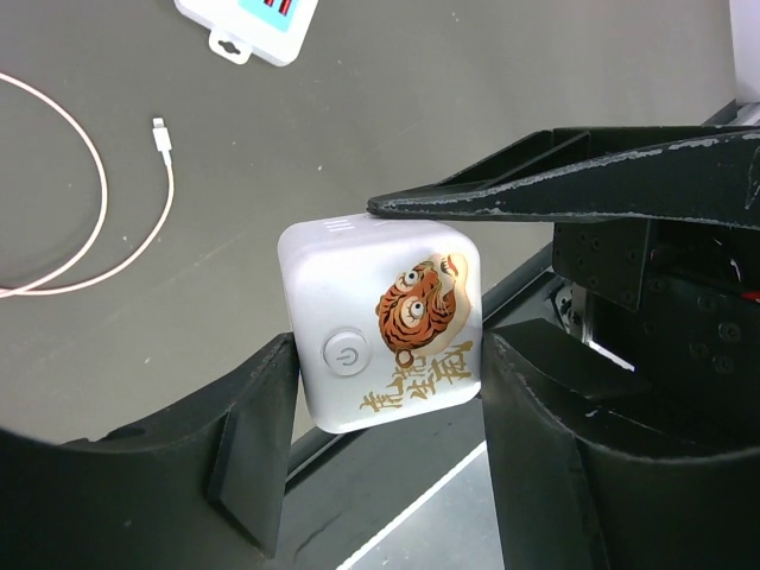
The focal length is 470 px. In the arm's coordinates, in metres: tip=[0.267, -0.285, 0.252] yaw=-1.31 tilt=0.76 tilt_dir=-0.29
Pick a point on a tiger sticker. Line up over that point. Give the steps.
Tiger sticker: at (423, 311)
Spot straight below the gripper: (388, 345)
Offset right in the image ≈ 0.003 m
Offset up in the image ≈ 0.016 m
Image right, in the arm's axes = (cos(yaw), sin(yaw)) = (cos(-1.31), sin(-1.31)) = (0.258, -0.966)
Image up, in the arm's axes = (-sin(yaw), cos(yaw)) = (0.966, 0.258)
Move = offset right × image right + offset up × image up = 0.003 × (0.258, -0.966) + 0.016 × (0.966, 0.258) = (0.016, 0.001) m
Goal = tip + move = (0.267, -0.285) + (0.016, 0.001) = (0.283, -0.284) m
Length of the move = √(0.016² + 0.001²) = 0.016 m
Lined up already (within 0.02 m)? 0.016 < 0.02, so yes
